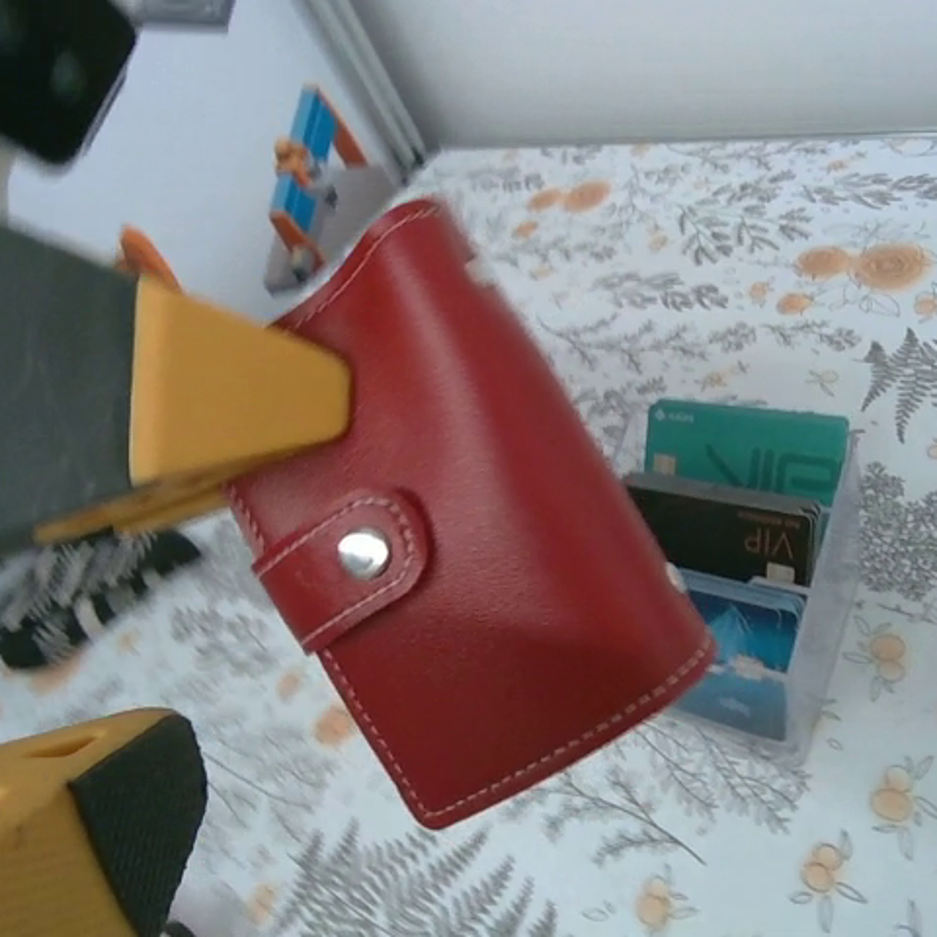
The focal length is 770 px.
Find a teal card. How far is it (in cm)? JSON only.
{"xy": [746, 448], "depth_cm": 32.1}
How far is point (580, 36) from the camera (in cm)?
66.2
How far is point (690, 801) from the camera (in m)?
0.302
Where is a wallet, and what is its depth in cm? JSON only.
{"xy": [490, 606], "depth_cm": 14.2}
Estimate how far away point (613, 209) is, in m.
0.588
